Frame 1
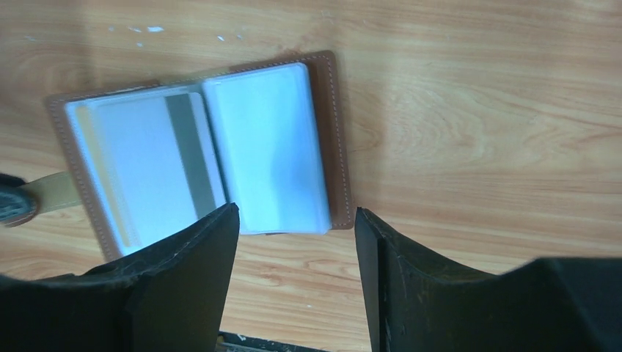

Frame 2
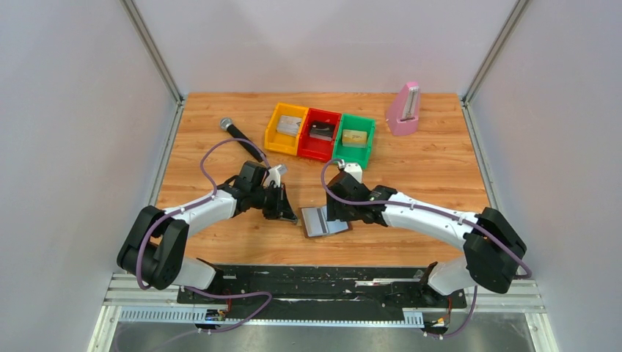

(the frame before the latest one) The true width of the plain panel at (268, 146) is 2.3 inches.
